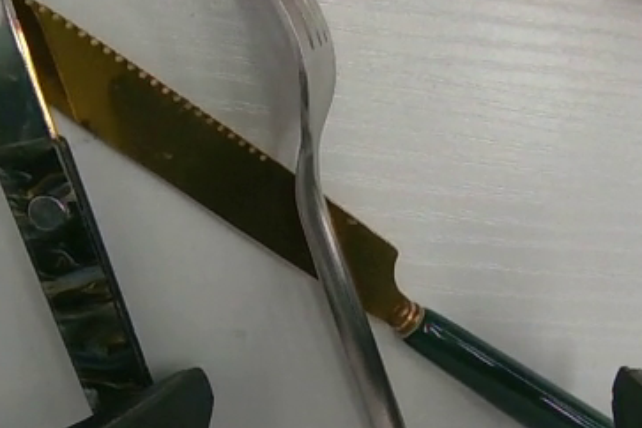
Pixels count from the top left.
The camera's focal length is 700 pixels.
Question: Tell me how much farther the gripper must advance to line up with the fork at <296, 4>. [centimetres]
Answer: Still 4.6cm.

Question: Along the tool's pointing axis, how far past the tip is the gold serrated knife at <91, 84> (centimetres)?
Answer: 2.9cm in the pointing direction.

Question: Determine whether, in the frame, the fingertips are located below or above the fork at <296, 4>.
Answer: The fingertips appear below the fork at <296, 4> in the frame.

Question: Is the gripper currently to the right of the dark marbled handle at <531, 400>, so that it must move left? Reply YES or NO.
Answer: NO

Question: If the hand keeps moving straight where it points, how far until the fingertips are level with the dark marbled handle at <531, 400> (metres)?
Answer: Around 0.006m to go.

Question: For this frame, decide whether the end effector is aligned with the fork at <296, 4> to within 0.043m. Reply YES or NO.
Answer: NO

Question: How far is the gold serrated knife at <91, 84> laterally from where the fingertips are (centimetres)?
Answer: Close to 5.8cm left.

